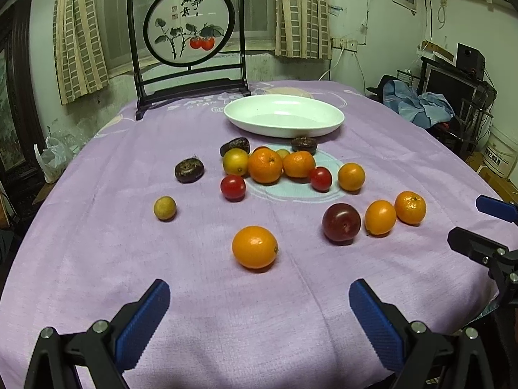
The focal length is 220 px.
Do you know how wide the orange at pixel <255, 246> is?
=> 3.6 centimetres
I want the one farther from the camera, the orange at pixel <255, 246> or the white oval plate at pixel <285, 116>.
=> the white oval plate
